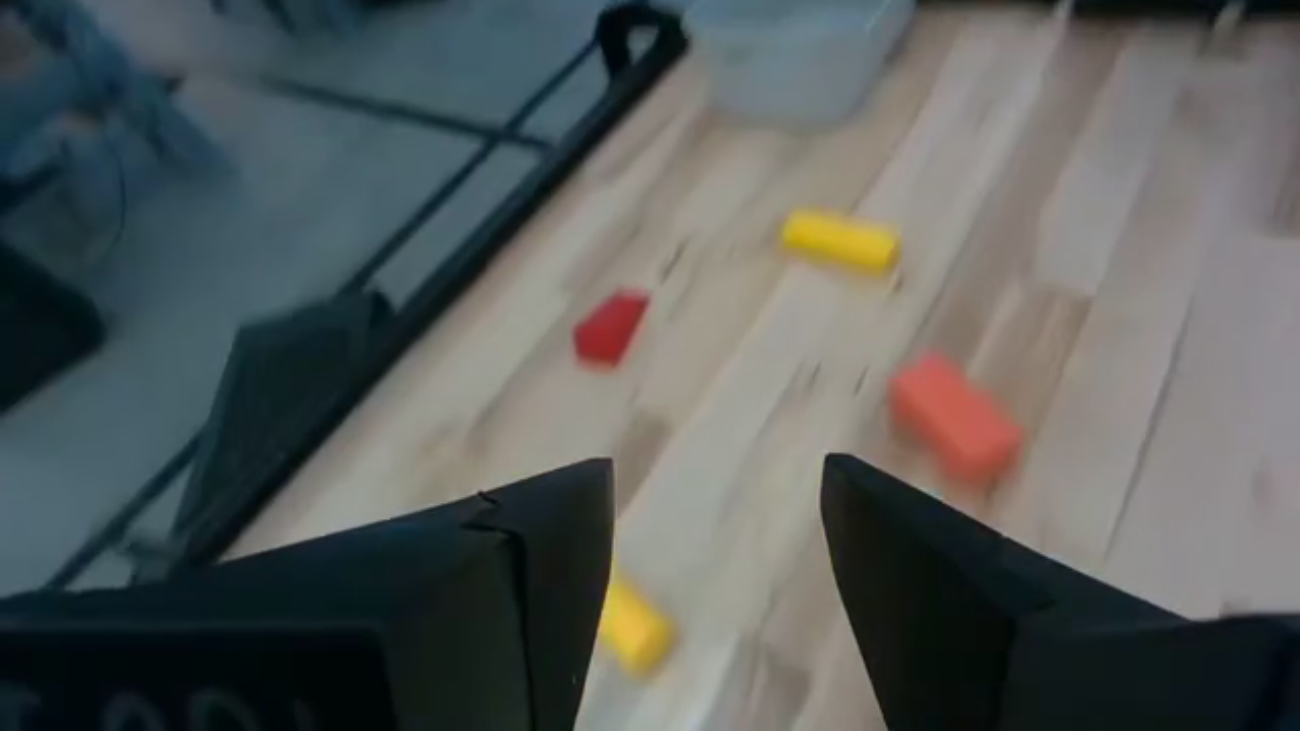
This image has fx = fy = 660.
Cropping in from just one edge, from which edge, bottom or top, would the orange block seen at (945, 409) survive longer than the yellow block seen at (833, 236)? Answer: top
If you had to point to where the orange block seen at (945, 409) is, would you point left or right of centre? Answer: right
